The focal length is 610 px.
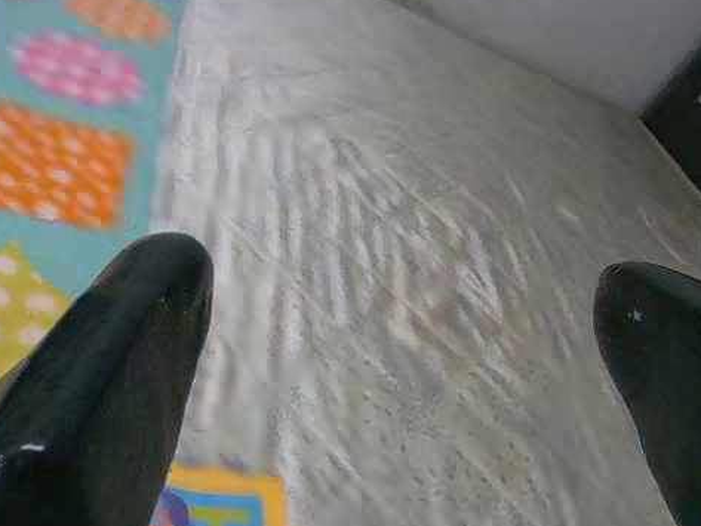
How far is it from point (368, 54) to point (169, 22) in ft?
1.207

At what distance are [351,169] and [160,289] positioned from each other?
681mm

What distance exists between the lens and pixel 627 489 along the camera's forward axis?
1.904 feet

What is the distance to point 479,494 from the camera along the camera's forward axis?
49.7 cm

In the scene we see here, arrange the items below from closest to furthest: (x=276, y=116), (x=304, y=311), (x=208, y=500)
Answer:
(x=208, y=500) → (x=304, y=311) → (x=276, y=116)

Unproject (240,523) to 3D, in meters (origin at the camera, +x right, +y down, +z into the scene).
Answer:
(-0.068, 0.163, 0.385)

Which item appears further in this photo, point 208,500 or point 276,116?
point 276,116

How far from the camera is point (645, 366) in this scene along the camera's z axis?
0.087 m

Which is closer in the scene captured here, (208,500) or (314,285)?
(208,500)

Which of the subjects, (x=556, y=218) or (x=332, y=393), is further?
(x=556, y=218)

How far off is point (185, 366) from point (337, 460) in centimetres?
39.0

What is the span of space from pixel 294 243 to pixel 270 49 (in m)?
0.399

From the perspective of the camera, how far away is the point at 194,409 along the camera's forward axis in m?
0.432

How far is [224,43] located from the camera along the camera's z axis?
2.683 ft

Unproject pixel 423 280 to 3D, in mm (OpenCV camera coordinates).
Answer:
(80, 19, 662)

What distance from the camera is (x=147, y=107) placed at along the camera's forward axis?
25.16 inches

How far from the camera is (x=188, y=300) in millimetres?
89

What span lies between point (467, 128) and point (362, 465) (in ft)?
2.285

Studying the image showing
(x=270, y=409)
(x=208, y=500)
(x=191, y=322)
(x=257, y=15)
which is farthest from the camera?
(x=257, y=15)

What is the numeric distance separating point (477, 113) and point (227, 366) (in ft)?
2.577

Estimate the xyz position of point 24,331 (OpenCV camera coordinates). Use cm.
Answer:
(-21.7, 4.5, 41.0)

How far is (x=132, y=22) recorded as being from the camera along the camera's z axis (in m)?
0.740

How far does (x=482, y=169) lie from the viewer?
92.6cm
